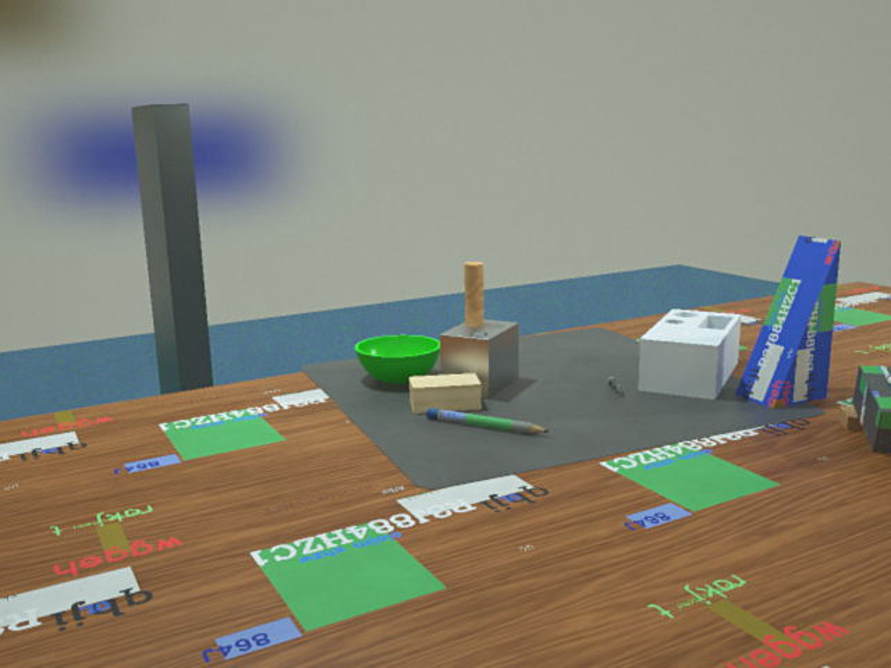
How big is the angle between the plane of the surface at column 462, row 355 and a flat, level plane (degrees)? 90
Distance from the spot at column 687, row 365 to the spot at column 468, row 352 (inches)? 8.5
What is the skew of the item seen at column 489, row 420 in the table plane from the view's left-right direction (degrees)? 27
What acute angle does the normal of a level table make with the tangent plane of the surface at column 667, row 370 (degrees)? 0
